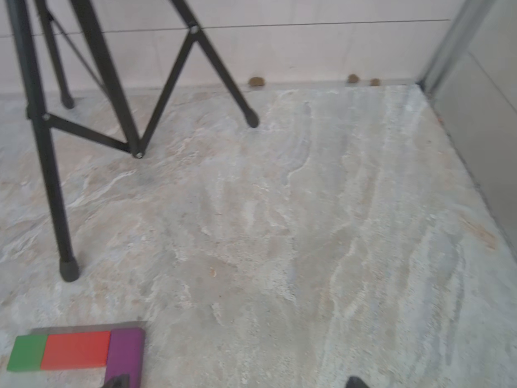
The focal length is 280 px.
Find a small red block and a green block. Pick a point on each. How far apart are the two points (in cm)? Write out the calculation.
Small red block: at (71, 350), depth ≈ 26.0 cm
Green block: at (29, 344), depth ≈ 26.3 cm
Offset in the image plane ≈ 4.1 cm
Depth offset = 26.3 - 26.0 = 0.3 cm
Straight-line distance = sqrt(offset in the image plane^2 + depth offset^2) = sqrt(4.1^2 + 0.3^2) = 4.1 cm
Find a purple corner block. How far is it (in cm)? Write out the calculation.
Position in the image: (126, 346)
Opposite edges: (107, 363), (141, 366)
Size in the image = sqrt((141 - 107)^2 + (366 - 363)^2) = 34 px
Real size ≈ 3.2 cm
Depth = focal length * real size / size in the image = 280 * 3.2 / 34 = 26.4 cm
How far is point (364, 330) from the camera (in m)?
0.279
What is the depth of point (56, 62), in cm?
38.1
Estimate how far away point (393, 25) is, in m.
0.431
